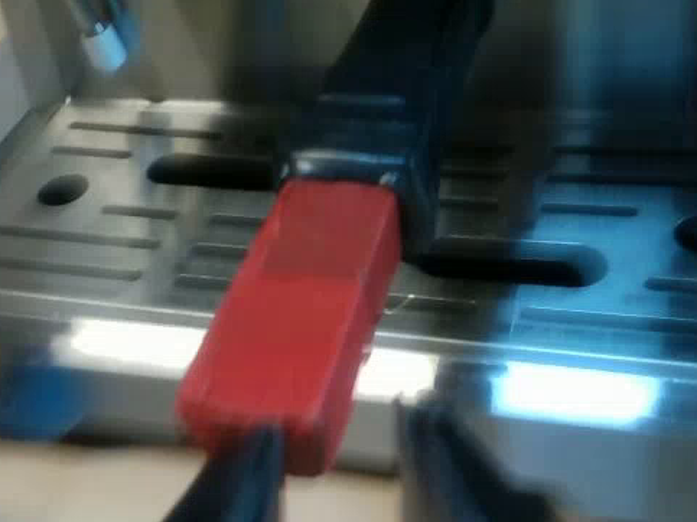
Input: How far away from the viewer does the spot at (84, 6) sit?
Output: 32 cm.
Input: Need depth of the spot at (267, 77) from the camera.
Output: 33 cm.
Input: Estimate depth: the spot at (601, 420).
Output: 22 cm.
Input: Tell me how far into the scene the spot at (269, 280) sits, measured from the camera.
Output: 14 cm.
Input: I want to know how far the spot at (627, 499) is from the camera.
Output: 24 cm.
Input: The spot at (259, 462) vs the spot at (287, 45): is the first one nearer the camera?
Output: Yes.
Input: Let me check the distance from the spot at (259, 462) to the spot at (269, 280).
Output: 4 cm.
Input: Could you tell me how far apart the spot at (627, 499) and the spot at (84, 6) really are?
Output: 24 cm.
